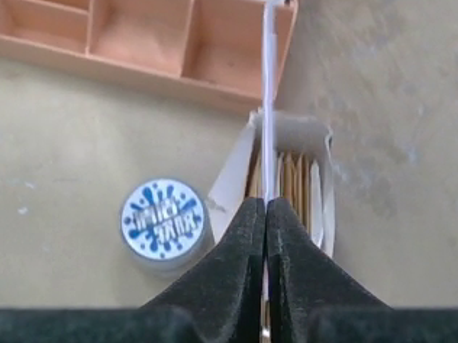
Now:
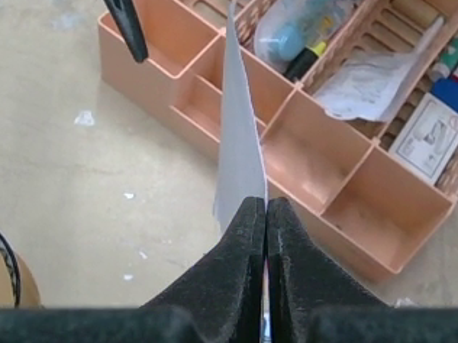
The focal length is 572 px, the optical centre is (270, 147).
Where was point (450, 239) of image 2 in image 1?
[326, 52]
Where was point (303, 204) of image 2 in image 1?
[161, 73]
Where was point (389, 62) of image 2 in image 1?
out of view
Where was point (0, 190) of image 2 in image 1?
out of view
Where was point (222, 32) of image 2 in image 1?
out of view
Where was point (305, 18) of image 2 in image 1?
out of view
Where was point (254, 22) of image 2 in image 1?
out of view
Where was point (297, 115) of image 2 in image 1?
out of view
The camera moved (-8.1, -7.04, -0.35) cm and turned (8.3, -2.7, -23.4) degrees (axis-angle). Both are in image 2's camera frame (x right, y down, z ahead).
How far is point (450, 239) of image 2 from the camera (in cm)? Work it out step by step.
Same point in image 1: (326, 52)
Lens distortion: small
Without the rotation = (326, 52) rotated by (-8.3, 2.7, 23.4) degrees = (368, 168)
Shift in x = 368 − 450 = -82 px
Pixels from centre = 368 − 270 = 98 px
Depth = (focal length × move right − pixels from centre × move ahead) ÷ shift = (572 × (-8.1) − 98 × (-0.35)) ÷ (-82) = (-4633.2 − (-34.3)) ÷ (-82) = -4598.9 ÷ (-82) = 56.1 cm
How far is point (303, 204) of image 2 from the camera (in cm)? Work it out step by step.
Same point in image 1: (161, 73)
Lens distortion: small
Without the rotation = (161, 73) rotated by (-8.3, 2.7, 23.4) degrees = (210, 123)
Shift in x = 210 − 303 = -93 px
Pixels from centre = 210 − 270 = -60 px
Depth = (focal length × move right − pixels from centre × move ahead) ÷ shift = (572 × (-8.1) − (-60) × (-0.35)) ÷ (-93) = (-4633.2 − 21) ÷ (-93) = -4654.2 ÷ (-93) = 50.0 cm
